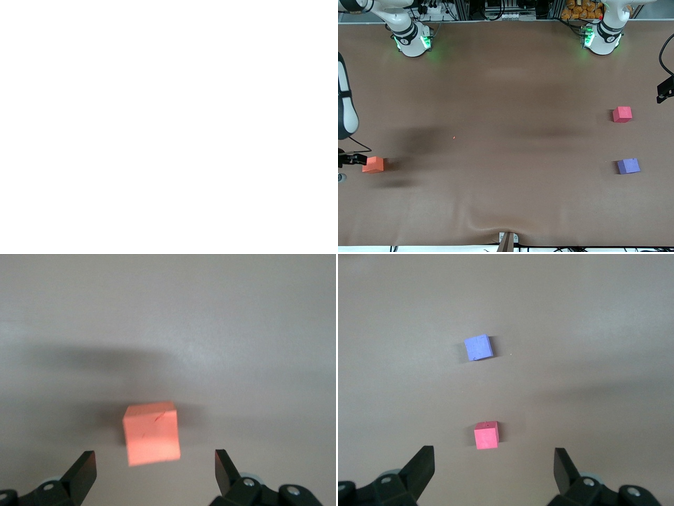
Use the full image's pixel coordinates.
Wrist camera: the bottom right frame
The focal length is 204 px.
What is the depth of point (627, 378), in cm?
60.0
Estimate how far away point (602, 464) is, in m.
0.636
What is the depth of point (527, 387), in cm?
61.0
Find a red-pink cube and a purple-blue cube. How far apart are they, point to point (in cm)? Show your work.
Red-pink cube: at (487, 436), depth ~ 57.6 cm
Purple-blue cube: at (479, 348), depth ~ 54.5 cm
Difference across the image ~ 24.5 cm
Depth difference = 57.6 - 54.5 = 3.1 cm
Distance = sqrt(difference across the image**2 + depth difference**2) = sqrt(24.5**2 + 3.1**2) = 24.7 cm
